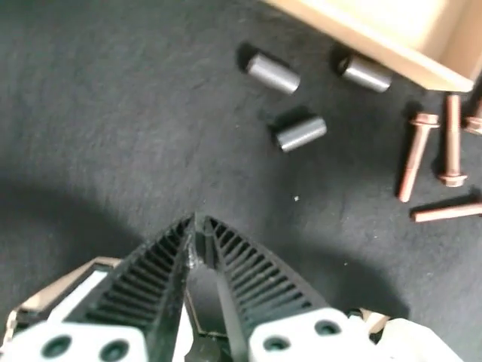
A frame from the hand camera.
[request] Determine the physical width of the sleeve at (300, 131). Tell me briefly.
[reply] Roughly 16 mm.
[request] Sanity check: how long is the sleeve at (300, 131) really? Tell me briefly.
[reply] Around 39 mm, longest side.
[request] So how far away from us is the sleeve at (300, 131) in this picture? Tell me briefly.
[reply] Somewhere near 248 mm.
